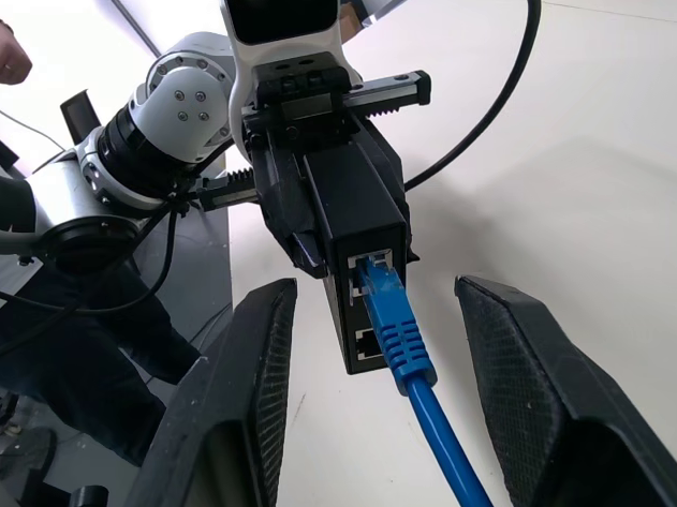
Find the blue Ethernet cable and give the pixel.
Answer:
(400,327)

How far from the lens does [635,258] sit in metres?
0.21

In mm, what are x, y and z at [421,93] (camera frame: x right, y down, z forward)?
(34, -66, 174)

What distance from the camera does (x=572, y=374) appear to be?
2.48 inches

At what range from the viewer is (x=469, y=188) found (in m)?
0.29

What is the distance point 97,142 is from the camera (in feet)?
0.87

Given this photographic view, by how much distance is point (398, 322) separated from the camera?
9.7 cm

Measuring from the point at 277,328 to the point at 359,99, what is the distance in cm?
11.5

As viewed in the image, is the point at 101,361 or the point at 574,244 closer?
the point at 574,244

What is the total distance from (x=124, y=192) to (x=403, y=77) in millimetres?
193

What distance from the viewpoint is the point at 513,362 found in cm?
7.2

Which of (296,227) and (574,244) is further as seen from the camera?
(574,244)

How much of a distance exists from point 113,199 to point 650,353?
307 millimetres

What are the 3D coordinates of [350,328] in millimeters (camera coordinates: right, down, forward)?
(3, 22, 126)

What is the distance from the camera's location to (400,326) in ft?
0.32

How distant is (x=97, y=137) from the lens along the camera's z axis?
267 mm

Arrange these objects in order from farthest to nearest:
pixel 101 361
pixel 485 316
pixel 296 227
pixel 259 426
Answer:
pixel 101 361, pixel 296 227, pixel 485 316, pixel 259 426
